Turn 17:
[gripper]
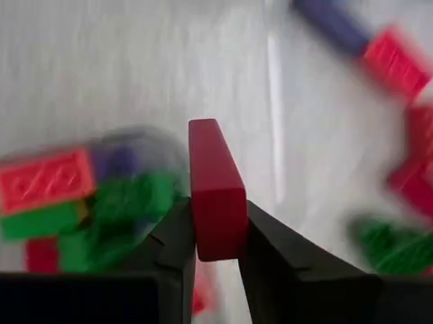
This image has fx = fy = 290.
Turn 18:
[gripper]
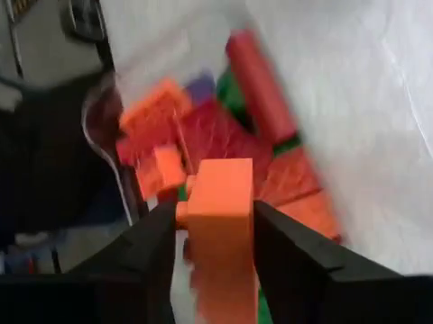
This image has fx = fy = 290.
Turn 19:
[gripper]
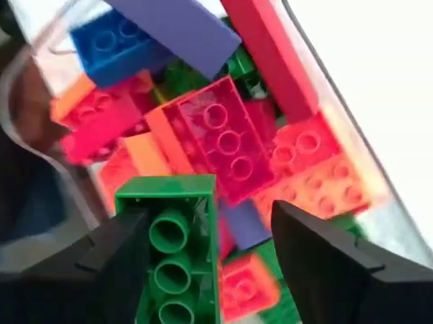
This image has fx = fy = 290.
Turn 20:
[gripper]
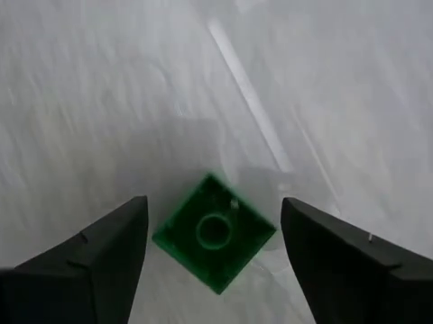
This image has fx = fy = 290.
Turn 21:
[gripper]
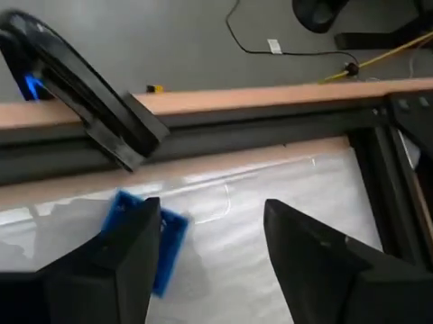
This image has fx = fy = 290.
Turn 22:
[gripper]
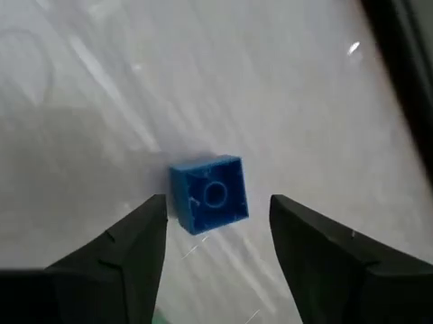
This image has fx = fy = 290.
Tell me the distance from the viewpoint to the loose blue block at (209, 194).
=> 0.147 m
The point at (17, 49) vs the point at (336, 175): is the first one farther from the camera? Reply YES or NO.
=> NO
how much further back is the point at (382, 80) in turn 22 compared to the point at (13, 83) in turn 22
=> 0.111 m
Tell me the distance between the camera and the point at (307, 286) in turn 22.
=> 0.082 m
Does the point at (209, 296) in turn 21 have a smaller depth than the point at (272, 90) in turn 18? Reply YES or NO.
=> YES
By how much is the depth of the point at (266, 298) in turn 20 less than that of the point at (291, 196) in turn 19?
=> 0.047 m
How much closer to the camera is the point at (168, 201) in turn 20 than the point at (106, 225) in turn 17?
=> 0.095 m
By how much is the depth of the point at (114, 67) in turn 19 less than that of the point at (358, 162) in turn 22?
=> 0.074 m
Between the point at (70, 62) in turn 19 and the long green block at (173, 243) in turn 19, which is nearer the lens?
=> the long green block at (173, 243) in turn 19
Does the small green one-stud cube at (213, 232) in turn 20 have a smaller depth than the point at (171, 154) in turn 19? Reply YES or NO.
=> YES
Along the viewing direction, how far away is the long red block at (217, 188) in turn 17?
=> 0.082 m
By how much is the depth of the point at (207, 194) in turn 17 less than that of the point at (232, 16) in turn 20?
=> 0.047 m
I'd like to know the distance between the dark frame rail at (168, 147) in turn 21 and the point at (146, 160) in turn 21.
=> 0.013 m
